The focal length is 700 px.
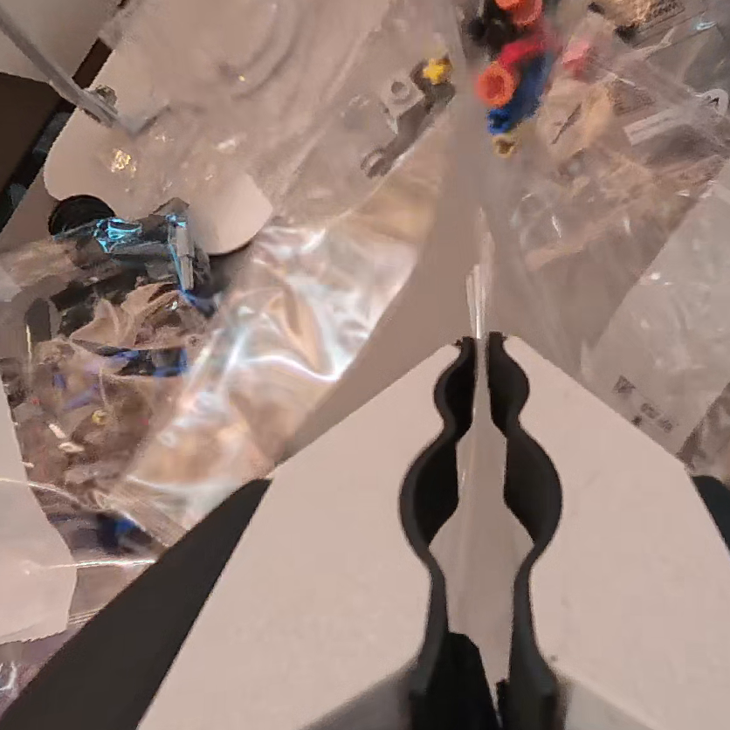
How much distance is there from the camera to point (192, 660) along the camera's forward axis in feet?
0.238

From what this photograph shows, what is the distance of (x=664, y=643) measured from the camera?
0.216 ft

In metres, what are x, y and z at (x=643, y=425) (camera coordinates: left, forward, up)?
(-0.095, 0.223, -0.021)

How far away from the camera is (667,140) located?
10.12 inches

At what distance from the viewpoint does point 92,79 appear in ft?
1.503

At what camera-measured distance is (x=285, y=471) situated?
0.324 feet

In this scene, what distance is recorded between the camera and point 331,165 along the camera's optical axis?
34.1 cm

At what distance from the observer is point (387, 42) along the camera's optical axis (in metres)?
0.354

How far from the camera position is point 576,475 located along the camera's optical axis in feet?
0.298

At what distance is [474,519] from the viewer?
24.6cm

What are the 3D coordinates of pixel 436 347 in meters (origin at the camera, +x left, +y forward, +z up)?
(-0.031, 0.280, 0.006)

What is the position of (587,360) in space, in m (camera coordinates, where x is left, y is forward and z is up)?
(-0.079, 0.235, 0.001)
